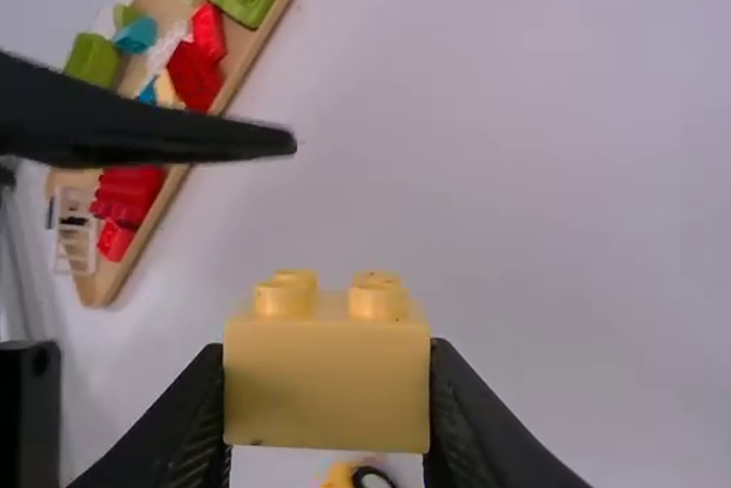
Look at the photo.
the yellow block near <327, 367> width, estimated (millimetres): 32
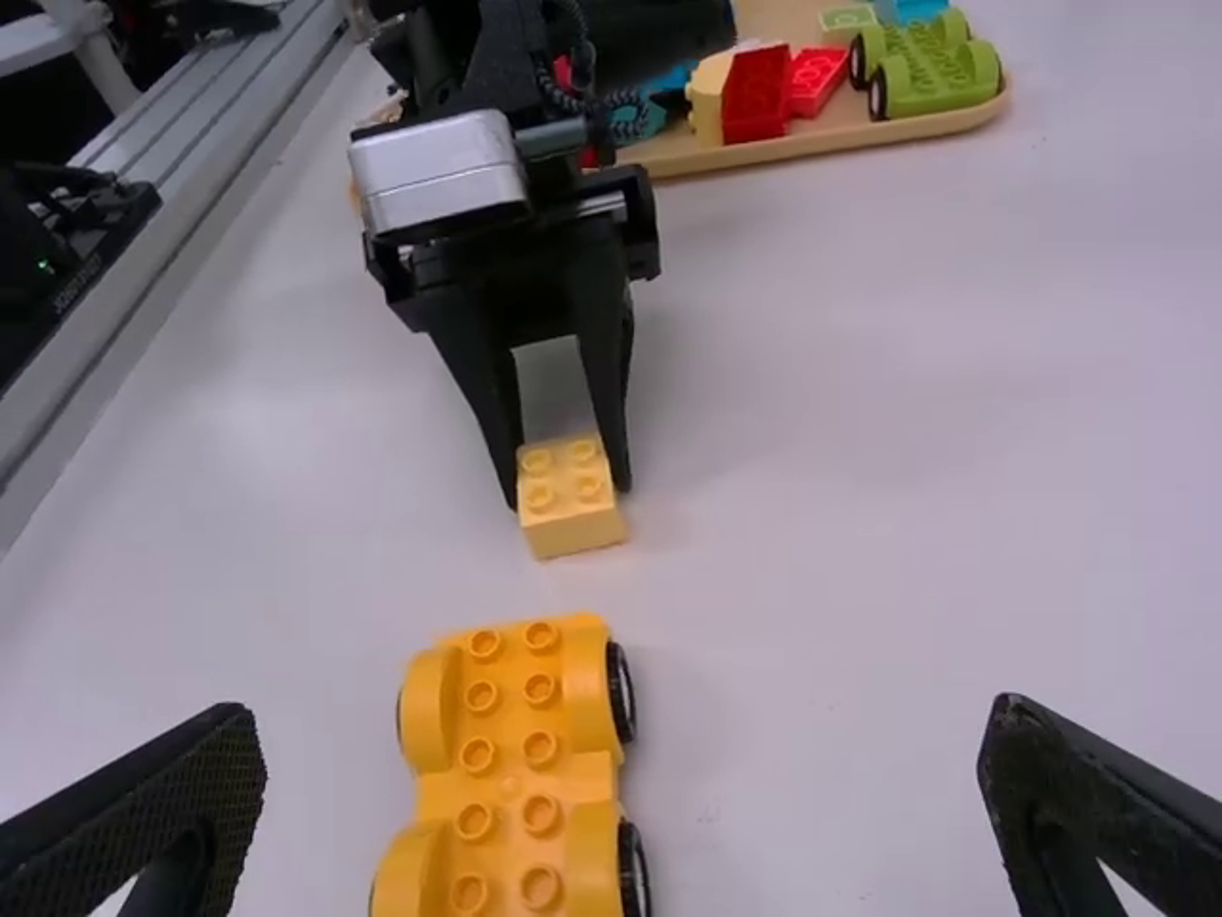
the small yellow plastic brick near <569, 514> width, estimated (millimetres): 32
